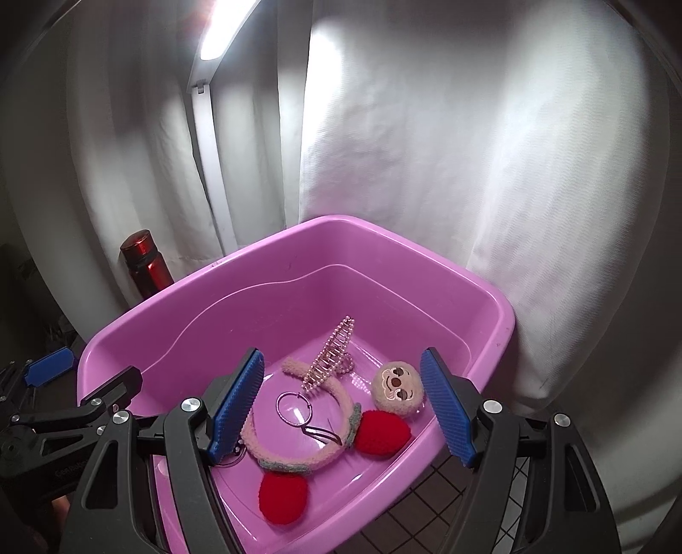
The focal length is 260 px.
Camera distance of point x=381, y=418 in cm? 26.6 cm.
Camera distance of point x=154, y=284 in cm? 36.5 cm.
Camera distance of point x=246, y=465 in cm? 25.2 cm.
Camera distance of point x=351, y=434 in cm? 26.0 cm.
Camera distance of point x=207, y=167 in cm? 34.7 cm.
